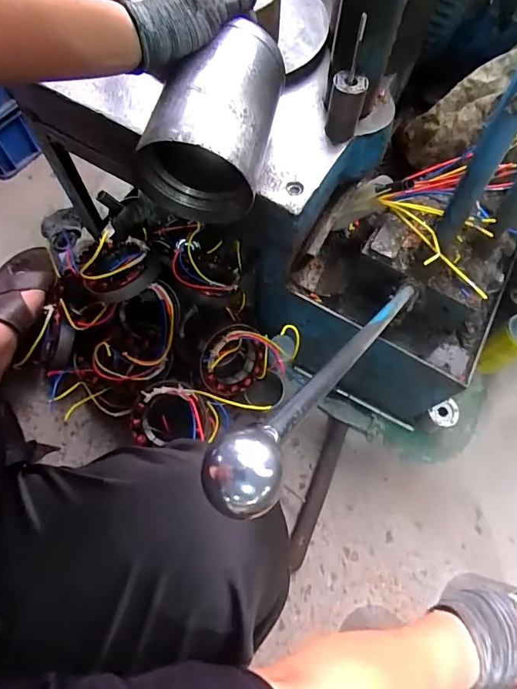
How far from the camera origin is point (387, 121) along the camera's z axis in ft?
1.672

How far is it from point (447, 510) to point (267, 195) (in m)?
0.626

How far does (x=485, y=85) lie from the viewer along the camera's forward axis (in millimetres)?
555

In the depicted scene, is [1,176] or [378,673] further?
[1,176]

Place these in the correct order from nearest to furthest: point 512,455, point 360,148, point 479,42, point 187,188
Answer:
point 187,188 < point 360,148 < point 479,42 < point 512,455

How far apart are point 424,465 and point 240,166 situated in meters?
0.661

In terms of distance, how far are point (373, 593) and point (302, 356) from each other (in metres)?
0.389

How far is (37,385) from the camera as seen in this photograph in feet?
2.786

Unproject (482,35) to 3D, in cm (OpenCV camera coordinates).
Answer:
(38.1, -52.6, 66.1)

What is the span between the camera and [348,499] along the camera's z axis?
79.4 cm

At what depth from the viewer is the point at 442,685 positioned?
44.4cm

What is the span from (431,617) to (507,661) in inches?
3.81

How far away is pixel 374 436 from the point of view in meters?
0.828

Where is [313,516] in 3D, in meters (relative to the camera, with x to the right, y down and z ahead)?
(0.092, 0.277, 0.774)

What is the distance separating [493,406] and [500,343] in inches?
5.48

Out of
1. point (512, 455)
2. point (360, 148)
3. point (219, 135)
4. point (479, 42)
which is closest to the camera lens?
point (219, 135)

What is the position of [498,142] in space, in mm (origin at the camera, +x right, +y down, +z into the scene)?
(223, -189, 377)

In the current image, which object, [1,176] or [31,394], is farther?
[1,176]

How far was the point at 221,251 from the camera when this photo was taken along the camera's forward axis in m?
0.797

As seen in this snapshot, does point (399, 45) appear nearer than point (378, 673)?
No

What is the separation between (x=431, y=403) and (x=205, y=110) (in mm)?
550

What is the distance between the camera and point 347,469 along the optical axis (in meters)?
0.812

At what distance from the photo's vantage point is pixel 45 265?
0.833m
